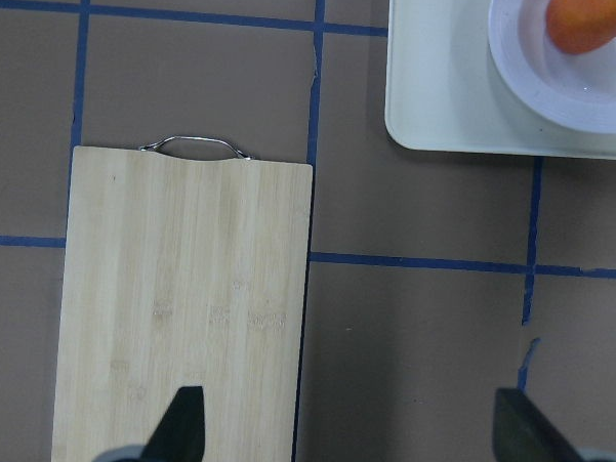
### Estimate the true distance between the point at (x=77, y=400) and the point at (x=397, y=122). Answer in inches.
Approximately 17.3 inches.

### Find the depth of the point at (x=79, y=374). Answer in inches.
Around 19.2 inches.

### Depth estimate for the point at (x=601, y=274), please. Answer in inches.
Somewhere near 19.8 inches.

